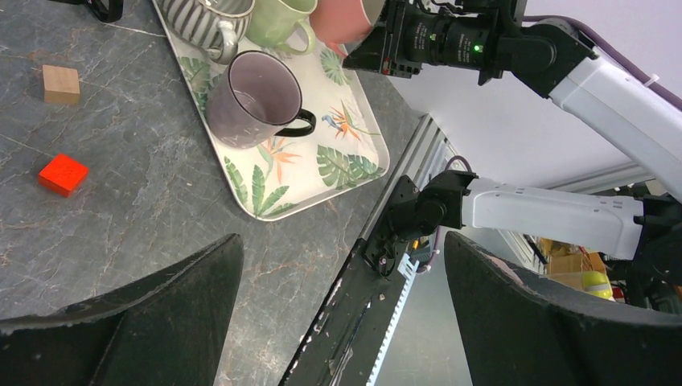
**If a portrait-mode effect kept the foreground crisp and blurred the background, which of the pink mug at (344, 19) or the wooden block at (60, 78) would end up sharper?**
The wooden block

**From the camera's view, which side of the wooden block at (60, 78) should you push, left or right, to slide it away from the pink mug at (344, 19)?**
Right

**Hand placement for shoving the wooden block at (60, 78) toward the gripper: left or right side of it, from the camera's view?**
Left

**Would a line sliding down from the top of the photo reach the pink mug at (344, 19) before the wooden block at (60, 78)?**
Yes

